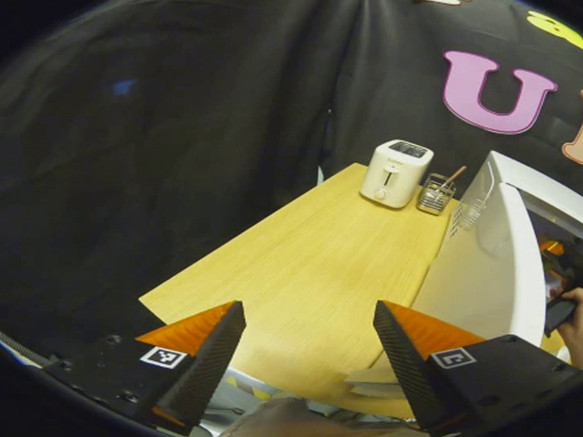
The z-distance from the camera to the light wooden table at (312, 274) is 0.387 meters.
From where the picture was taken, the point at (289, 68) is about 0.507 meters away.
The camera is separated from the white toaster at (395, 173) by 0.500 meters.
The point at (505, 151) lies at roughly 0.470 meters from the camera.
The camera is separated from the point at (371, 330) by 0.307 meters.
